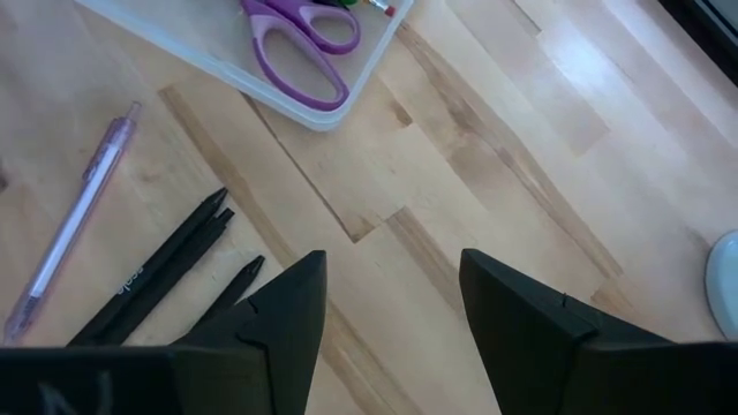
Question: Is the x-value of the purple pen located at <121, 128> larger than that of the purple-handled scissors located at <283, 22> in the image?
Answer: No.

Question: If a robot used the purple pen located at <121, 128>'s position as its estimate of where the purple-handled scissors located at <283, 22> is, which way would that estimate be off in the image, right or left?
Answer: Left.

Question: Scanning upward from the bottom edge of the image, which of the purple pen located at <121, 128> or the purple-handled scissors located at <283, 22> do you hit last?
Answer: The purple-handled scissors.

